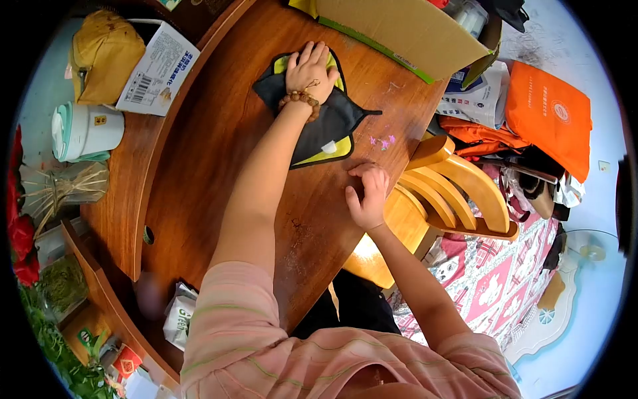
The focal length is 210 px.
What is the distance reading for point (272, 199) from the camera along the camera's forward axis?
298 millimetres

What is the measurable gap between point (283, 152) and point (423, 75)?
38.5cm

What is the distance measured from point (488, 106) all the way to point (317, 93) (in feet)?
1.80

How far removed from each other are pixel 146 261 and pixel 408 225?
1.02m

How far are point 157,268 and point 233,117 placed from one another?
0.53m

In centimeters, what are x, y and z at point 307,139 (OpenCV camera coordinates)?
(-2.6, -13.6, 40.1)

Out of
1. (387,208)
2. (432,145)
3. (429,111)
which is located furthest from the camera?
(387,208)

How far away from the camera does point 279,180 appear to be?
31.2 cm

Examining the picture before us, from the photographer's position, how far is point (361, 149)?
41.6 cm

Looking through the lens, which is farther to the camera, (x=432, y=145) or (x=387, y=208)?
(x=387, y=208)

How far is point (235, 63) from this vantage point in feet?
1.18

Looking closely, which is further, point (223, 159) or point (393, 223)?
point (393, 223)

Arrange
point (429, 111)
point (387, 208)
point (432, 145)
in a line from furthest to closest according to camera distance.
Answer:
point (387, 208)
point (429, 111)
point (432, 145)

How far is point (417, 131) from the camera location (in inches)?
16.19

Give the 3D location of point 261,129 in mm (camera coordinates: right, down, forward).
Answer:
(-123, -164, 399)

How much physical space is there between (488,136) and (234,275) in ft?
2.77

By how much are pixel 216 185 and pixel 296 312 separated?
15.50 inches

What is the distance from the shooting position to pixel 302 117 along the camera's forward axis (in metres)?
0.34

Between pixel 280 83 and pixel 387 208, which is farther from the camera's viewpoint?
pixel 387 208

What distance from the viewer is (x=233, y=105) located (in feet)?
1.27

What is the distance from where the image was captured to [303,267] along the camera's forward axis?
0.48 m

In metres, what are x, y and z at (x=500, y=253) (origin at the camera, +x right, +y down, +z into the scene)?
(1.016, 0.265, 0.783)

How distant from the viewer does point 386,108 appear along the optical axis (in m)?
0.40
